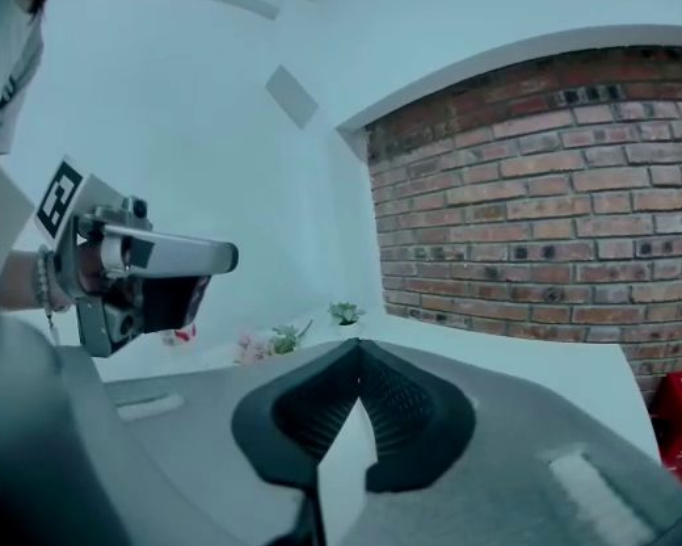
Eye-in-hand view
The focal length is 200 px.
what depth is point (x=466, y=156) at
I'd estimate 44.9 cm.
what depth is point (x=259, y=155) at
I'd estimate 58.9 cm.
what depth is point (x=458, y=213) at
I'd estimate 51.4 cm.
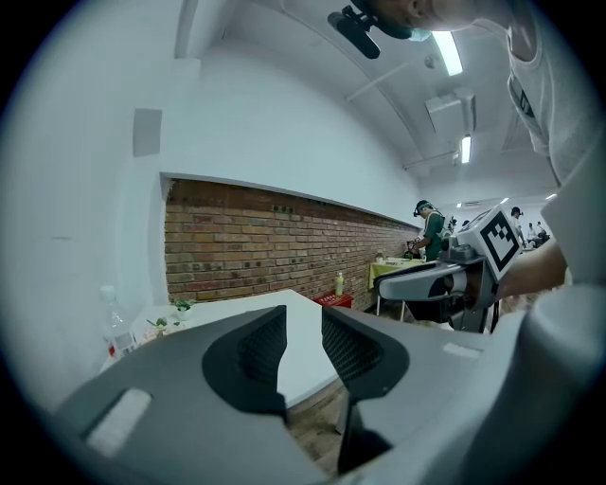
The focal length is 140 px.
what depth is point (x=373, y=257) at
I'd estimate 182.3 cm.
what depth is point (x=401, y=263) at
I'd estimate 149.6 cm.
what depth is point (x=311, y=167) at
I'd estimate 106.1 cm.
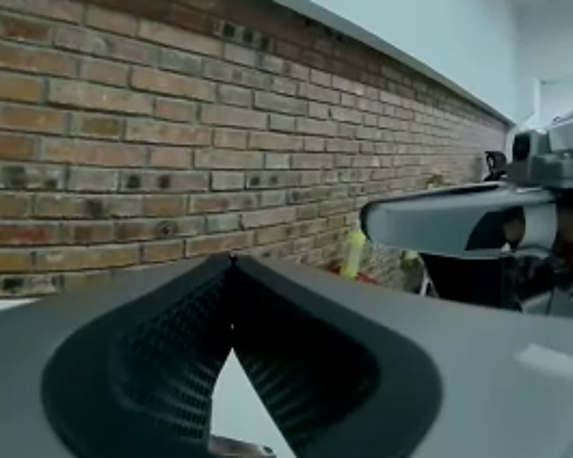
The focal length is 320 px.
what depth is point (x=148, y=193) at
I'd estimate 70.0 cm.
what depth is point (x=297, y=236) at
I'd estimate 113.0 cm.
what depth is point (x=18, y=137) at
I'd estimate 46.4 cm.
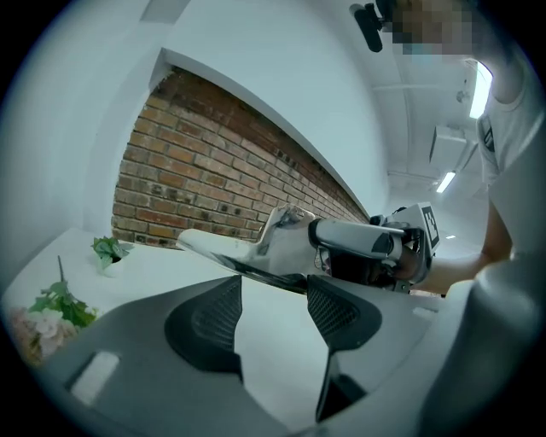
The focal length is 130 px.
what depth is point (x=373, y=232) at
I'd estimate 10.1 cm.
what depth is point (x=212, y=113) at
I'd estimate 44.8 cm.
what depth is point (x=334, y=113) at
I'd estimate 72.4 cm.
